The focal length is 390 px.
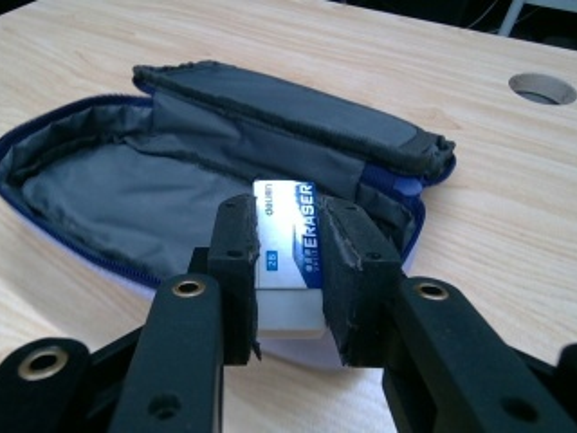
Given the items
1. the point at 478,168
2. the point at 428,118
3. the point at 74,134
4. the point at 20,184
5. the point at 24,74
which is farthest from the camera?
the point at 24,74

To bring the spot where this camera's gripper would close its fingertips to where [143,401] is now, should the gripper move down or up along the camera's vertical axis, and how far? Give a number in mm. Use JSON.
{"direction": "down", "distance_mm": 17}

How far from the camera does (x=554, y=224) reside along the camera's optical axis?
238 millimetres

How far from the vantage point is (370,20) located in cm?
42.3

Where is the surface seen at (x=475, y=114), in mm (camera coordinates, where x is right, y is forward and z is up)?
(142, 311, 78)

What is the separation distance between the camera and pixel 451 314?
0.067 metres

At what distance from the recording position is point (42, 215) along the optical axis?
19.7 centimetres

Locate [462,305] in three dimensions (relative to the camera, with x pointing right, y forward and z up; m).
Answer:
(0.030, 0.070, -0.015)

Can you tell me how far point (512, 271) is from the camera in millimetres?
215

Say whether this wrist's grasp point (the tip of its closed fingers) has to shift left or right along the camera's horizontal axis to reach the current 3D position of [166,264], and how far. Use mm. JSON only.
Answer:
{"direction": "left", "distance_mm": 63}

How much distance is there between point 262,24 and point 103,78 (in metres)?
0.177

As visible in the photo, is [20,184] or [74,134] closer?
[20,184]

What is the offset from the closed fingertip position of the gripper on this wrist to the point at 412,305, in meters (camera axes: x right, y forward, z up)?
(0.022, -0.044, -0.009)

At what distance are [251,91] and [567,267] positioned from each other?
20.5 cm

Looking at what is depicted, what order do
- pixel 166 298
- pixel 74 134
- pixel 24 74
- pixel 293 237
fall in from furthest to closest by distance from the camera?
1. pixel 24 74
2. pixel 74 134
3. pixel 293 237
4. pixel 166 298

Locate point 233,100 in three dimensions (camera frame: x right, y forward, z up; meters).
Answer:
(-0.033, 0.231, 0.069)

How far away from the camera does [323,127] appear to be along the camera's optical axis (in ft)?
0.677

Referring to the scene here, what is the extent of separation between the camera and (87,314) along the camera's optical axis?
187 mm

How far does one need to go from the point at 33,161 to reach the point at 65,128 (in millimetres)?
29

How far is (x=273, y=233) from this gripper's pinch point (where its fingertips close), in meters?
0.013

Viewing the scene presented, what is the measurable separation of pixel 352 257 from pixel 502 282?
6.47 inches

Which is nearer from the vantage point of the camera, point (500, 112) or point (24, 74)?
point (500, 112)

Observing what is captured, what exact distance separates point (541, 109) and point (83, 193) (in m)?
0.337

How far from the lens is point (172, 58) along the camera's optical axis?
14.26 inches

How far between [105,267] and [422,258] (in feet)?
0.524

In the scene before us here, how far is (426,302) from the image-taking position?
70mm
